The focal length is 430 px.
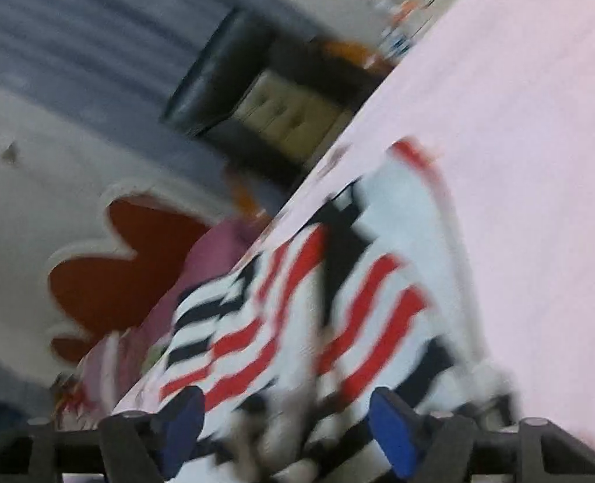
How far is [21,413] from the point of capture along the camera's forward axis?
6.388ft

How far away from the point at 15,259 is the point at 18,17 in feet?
4.089

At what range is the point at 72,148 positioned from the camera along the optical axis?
5.247 ft

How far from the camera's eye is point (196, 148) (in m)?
1.548

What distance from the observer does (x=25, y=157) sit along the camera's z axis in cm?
159.4

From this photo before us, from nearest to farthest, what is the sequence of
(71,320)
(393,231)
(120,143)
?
(393,231) < (120,143) < (71,320)

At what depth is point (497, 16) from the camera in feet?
0.940

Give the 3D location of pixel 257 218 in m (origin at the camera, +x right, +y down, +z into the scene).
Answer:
(-0.104, -0.059, 1.119)

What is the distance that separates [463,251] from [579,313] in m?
0.079

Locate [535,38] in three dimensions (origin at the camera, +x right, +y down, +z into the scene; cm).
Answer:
(16.1, -14.4, 24.0)

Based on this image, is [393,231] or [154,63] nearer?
[393,231]

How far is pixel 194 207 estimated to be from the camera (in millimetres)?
1764

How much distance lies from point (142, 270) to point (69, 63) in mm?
985

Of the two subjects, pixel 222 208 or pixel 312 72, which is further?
pixel 222 208

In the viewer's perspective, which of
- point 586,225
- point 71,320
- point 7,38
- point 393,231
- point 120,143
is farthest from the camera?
point 71,320

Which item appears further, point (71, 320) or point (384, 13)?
point (71, 320)

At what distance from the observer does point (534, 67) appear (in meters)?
0.233

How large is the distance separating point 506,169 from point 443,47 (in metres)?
0.170

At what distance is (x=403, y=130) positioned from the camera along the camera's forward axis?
1.087 feet

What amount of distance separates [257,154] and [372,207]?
3.555 feet

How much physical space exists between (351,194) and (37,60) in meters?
1.494

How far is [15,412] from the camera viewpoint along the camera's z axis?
1.935 metres

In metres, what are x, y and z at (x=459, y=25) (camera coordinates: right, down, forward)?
(0.140, -0.193, 0.328)
